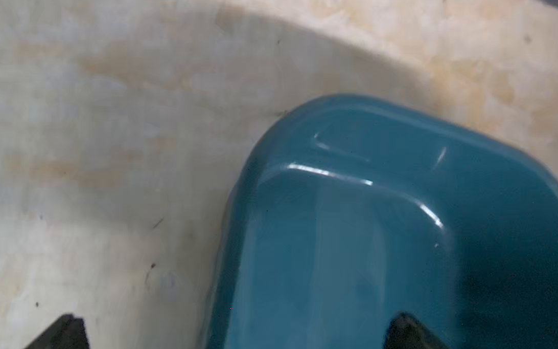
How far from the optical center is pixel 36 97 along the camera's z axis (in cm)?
14.9

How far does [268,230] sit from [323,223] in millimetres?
33

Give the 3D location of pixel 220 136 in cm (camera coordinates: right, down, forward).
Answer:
(-3.3, -1.9, 18.1)

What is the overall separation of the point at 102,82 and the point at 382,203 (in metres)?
0.17

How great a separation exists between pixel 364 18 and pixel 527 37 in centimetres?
15.2

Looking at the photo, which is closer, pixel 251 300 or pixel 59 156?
pixel 59 156

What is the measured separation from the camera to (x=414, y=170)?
19.8 centimetres

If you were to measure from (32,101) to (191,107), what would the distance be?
76mm

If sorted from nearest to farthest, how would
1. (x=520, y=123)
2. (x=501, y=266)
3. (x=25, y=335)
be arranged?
1. (x=25, y=335)
2. (x=501, y=266)
3. (x=520, y=123)

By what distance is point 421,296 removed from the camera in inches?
8.35

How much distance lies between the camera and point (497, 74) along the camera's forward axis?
0.27 metres

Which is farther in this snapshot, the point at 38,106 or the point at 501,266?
the point at 501,266

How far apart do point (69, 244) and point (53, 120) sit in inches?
2.18

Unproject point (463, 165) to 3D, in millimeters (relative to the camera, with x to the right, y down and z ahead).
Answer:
(91, -5, 185)

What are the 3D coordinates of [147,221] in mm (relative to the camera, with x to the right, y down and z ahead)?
(-64, 21, 162)

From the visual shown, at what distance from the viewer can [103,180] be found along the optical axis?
157mm

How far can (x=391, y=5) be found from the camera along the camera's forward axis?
24.1cm

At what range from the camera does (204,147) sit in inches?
6.96

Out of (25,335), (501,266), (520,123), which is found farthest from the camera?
(520,123)

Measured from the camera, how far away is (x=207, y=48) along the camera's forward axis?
184mm

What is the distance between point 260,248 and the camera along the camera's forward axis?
0.18 metres

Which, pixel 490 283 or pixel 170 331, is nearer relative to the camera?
pixel 170 331

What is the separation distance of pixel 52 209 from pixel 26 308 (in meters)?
0.04
